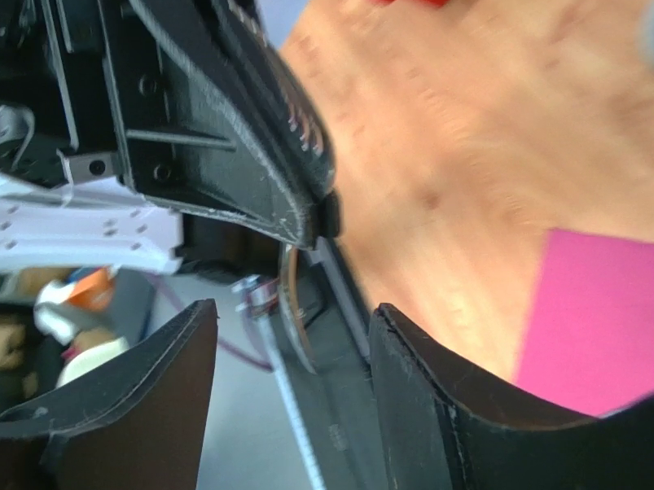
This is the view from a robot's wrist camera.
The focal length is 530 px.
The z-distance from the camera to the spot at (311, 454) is 0.560 m.
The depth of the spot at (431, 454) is 0.081 m.
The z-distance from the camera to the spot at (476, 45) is 0.459 m.
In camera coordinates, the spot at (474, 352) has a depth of 0.429 m.
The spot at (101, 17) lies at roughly 0.164 m from the camera.
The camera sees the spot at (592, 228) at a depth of 0.370 m.
